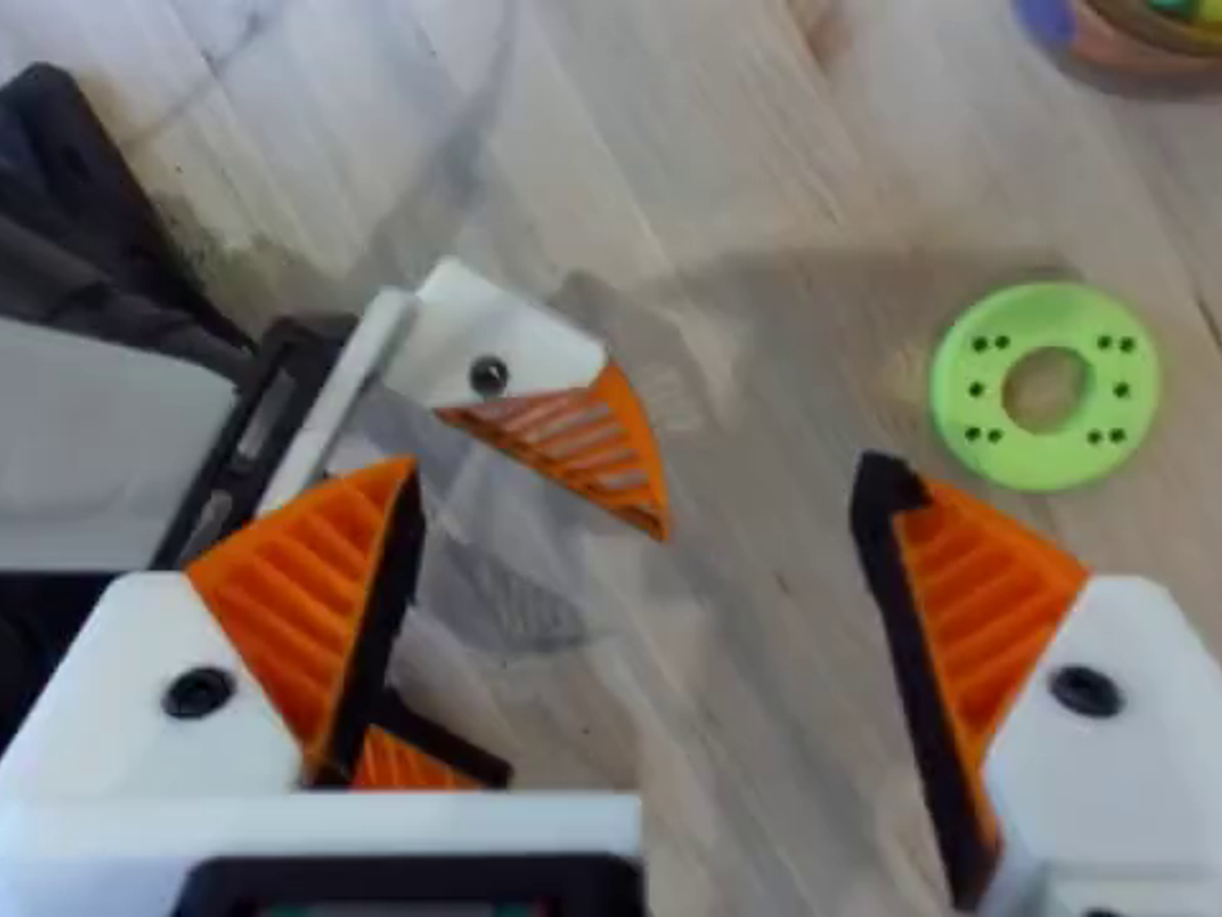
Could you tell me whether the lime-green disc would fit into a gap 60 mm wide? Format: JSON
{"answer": false}
